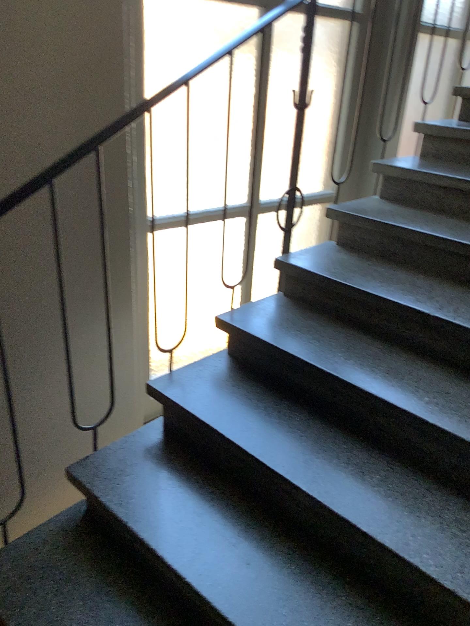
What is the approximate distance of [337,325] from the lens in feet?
6.08

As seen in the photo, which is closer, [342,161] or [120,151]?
[120,151]

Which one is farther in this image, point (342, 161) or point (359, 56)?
point (342, 161)

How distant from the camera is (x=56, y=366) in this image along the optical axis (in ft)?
6.08

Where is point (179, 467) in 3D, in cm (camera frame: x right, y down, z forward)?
(-17, 49, 159)

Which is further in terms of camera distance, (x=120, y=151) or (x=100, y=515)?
(x=120, y=151)

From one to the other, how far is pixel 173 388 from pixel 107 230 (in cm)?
60

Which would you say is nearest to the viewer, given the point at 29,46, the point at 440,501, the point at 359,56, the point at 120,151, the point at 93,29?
the point at 440,501

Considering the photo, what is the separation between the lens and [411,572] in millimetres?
1163

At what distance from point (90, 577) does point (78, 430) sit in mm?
705

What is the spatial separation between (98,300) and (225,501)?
846mm

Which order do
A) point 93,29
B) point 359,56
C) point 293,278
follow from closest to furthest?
point 93,29 → point 293,278 → point 359,56

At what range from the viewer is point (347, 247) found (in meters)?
2.14

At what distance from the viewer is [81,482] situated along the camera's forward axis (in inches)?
59.4

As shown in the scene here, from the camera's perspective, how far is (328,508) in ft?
4.27

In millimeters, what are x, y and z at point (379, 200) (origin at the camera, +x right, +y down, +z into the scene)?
(631, -459, 2258)

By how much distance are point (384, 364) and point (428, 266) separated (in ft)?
1.62

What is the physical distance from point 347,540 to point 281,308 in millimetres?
882

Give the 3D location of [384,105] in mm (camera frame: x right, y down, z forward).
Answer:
(783, -1048, 2709)

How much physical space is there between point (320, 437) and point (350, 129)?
165 centimetres

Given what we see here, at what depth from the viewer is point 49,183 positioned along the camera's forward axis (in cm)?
154

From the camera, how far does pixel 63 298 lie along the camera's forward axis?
1.79m

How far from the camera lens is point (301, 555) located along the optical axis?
1336 mm
